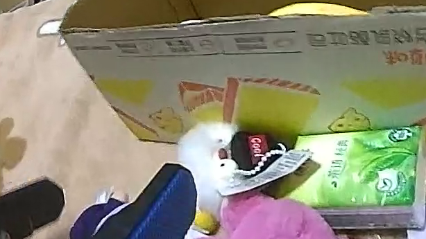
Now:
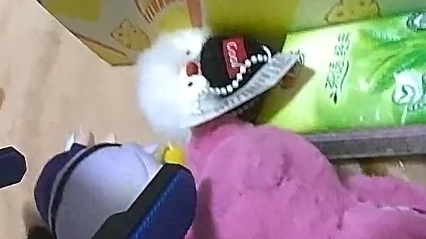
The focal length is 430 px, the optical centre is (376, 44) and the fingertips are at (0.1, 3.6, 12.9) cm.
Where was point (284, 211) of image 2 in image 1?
out of view
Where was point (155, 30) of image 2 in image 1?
[191, 119]
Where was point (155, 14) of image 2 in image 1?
[195, 108]
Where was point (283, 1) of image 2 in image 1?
[300, 112]
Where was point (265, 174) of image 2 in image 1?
[291, 228]
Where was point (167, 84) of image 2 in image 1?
[203, 163]
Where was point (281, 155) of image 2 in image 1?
[301, 217]
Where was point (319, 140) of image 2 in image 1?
[321, 214]
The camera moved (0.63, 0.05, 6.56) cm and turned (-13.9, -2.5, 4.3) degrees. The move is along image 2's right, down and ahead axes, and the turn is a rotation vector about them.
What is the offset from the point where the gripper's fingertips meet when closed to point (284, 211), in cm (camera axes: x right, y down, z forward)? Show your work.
In image 1: out of view, so can't triangulate
Depth by eye ≈ 10.9 cm
Right of the camera ≈ -2.5 cm
Down from the camera ≈ 4.6 cm
From the fingertips = (right, down, depth) - fingertips = (-2.5, 4.6, 10.9) - (0.1, 3.6, 12.9) = (-2.6, 1.0, -2.0) cm
Would the fingertips close on that exact spot? maybe
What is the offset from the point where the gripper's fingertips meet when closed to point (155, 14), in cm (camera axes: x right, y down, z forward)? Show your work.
In image 1: (195, 108)
Lens distortion: too large to triangulate
Depth by eye ≈ 18.4 cm
Right of the camera ≈ -10.5 cm
Down from the camera ≈ -1.4 cm
From the fingertips = (right, down, depth) - fingertips = (-10.5, -1.4, 18.4) - (0.1, 3.6, 12.9) = (-10.6, -5.0, 5.5) cm
Would the fingertips close on that exact spot? no
